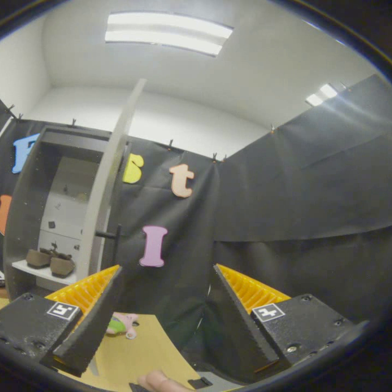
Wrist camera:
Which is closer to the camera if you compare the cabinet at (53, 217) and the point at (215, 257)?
the cabinet at (53, 217)

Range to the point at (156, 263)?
97.8 centimeters

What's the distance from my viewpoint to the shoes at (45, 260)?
44.2 centimeters

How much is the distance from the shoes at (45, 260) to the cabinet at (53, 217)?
26.7 centimeters

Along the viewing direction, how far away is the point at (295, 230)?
62.9 centimeters

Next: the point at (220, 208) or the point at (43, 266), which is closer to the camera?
the point at (43, 266)

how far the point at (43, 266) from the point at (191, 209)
92.8 centimeters

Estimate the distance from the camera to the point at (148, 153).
116.4 centimeters

